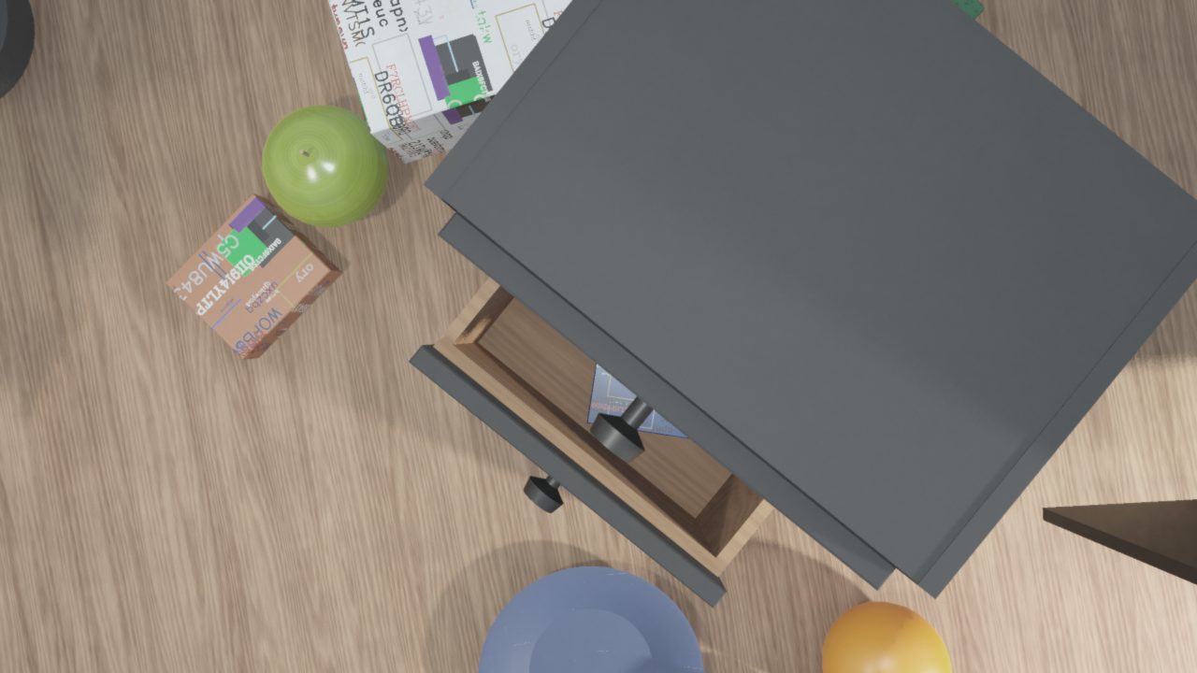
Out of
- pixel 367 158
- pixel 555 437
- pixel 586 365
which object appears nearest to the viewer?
pixel 555 437

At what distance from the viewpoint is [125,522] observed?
1.944 ft

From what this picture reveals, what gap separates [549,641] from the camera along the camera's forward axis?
23.18 inches

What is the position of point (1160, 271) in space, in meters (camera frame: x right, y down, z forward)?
(0.209, -0.024, 0.303)

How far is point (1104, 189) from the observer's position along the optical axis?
303 mm

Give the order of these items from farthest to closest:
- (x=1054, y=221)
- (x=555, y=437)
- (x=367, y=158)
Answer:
(x=367, y=158)
(x=555, y=437)
(x=1054, y=221)

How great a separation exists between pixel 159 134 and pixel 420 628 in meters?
0.405

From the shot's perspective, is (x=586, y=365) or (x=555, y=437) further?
(x=586, y=365)

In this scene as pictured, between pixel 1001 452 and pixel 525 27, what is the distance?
0.362 metres

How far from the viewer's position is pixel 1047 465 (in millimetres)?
592

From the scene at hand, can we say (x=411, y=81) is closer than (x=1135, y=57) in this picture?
Yes

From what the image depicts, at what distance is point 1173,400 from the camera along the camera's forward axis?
0.592 m

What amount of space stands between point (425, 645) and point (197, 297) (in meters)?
0.294

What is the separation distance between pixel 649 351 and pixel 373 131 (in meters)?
0.285

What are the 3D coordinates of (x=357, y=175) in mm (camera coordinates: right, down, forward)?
(-155, -104, 527)

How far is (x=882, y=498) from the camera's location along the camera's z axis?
304mm

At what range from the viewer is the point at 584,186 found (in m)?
0.303

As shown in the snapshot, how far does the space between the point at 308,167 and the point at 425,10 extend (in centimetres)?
12.2

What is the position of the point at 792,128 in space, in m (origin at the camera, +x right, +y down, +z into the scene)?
(0.072, -0.077, 0.303)

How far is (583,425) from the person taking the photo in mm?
580

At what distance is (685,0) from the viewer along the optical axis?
0.303 metres

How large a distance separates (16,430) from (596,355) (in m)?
0.508

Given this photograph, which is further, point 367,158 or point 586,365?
point 586,365
